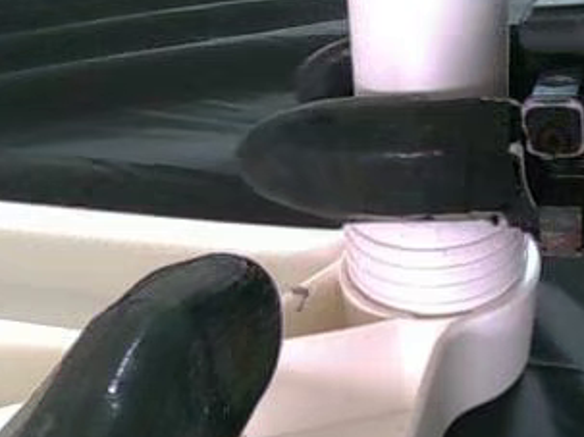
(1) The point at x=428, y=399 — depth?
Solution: 187 mm
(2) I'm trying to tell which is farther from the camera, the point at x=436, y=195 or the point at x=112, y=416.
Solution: the point at x=436, y=195
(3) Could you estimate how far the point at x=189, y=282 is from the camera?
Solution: 87 mm
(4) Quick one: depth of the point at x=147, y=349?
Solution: 73 mm
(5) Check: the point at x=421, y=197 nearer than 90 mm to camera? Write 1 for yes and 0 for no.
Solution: 0
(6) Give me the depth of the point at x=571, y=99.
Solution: 129 mm
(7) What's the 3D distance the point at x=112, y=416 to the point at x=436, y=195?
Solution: 92 mm
